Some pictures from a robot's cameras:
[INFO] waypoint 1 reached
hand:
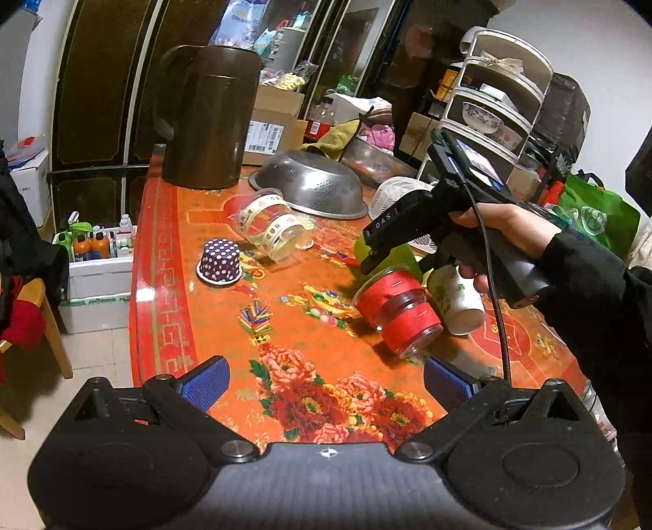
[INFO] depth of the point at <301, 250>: 0.40 meters
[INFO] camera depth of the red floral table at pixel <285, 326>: 0.28 meters
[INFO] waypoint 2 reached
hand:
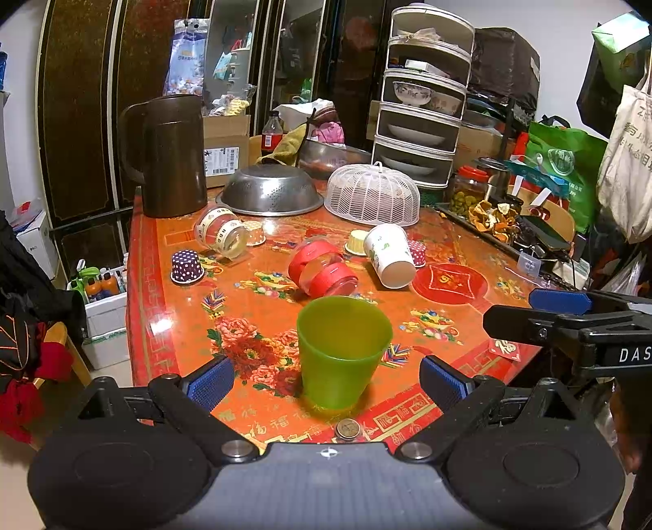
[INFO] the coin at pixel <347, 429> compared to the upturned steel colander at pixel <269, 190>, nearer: the coin
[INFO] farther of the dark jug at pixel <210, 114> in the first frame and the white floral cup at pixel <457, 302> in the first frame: the dark jug
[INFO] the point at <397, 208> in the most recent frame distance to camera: 0.58 meters
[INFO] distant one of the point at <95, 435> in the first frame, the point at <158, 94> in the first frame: the point at <158, 94> in the first frame
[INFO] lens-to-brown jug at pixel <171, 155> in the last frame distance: 0.50 meters
